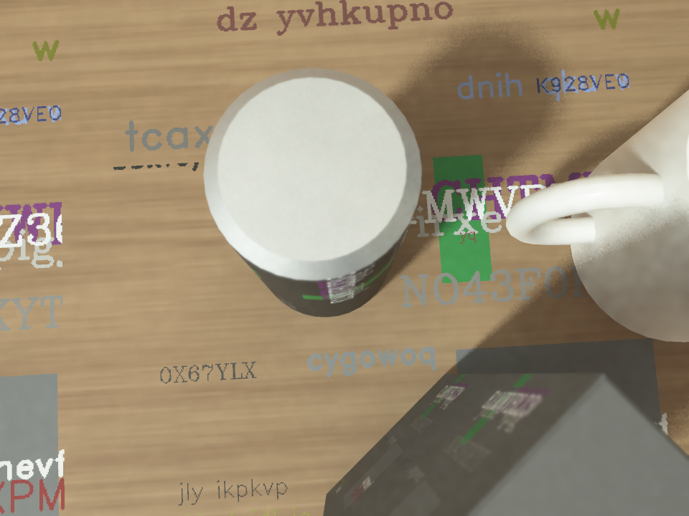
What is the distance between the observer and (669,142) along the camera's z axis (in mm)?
230

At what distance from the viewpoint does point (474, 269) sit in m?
0.33

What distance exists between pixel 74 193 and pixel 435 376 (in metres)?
0.16

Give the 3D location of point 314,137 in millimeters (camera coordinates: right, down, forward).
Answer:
(-7, -29, 194)

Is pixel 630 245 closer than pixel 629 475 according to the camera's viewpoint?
No

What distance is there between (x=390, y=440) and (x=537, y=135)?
0.14 metres

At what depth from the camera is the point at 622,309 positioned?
30.3 cm

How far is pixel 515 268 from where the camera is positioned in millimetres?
325

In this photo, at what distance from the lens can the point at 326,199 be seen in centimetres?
19.2

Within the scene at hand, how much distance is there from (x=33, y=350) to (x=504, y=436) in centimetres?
23.3

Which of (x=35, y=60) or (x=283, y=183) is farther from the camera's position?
(x=35, y=60)

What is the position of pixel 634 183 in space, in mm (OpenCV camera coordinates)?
(82, -21, 229)

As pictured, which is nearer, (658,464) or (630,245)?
(658,464)

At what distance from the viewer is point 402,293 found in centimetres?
32.3

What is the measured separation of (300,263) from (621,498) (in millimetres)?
94

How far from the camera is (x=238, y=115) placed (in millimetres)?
195

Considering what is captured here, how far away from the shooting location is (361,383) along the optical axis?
31.8 cm
